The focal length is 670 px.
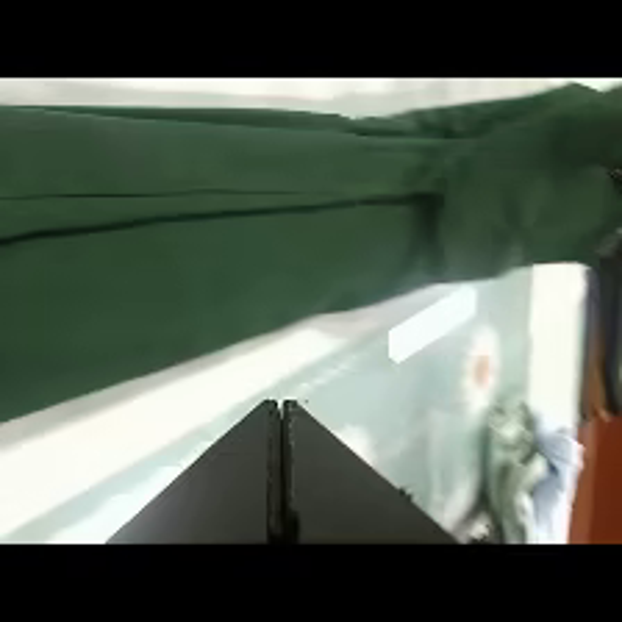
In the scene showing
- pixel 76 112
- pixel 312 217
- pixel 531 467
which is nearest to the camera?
pixel 76 112

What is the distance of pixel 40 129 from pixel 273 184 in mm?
153

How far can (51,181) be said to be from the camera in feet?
1.00

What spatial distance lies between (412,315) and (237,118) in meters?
0.29

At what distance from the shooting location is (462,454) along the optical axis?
2.478 ft

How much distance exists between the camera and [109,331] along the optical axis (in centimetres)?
34.3

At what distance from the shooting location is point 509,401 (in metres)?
0.87

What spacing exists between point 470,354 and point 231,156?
0.45m

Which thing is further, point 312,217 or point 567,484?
point 567,484

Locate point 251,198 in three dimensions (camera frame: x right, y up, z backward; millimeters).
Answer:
(-23, 74, -400)

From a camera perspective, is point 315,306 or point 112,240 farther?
point 315,306

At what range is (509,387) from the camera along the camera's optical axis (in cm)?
86.3

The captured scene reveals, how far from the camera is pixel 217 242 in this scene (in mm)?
388

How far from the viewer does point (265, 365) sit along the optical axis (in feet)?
1.50

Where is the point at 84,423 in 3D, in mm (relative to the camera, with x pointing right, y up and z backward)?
(-105, -52, -343)

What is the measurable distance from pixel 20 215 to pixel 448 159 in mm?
339

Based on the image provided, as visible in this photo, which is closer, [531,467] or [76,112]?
[76,112]

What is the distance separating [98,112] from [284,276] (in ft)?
0.54

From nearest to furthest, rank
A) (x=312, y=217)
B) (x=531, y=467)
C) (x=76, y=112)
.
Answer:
(x=76, y=112) < (x=312, y=217) < (x=531, y=467)

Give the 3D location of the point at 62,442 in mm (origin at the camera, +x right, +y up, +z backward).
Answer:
(-114, -61, -333)

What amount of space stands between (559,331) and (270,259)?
29.21 inches

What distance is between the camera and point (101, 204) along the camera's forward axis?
1.064 feet

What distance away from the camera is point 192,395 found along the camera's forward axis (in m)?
0.40
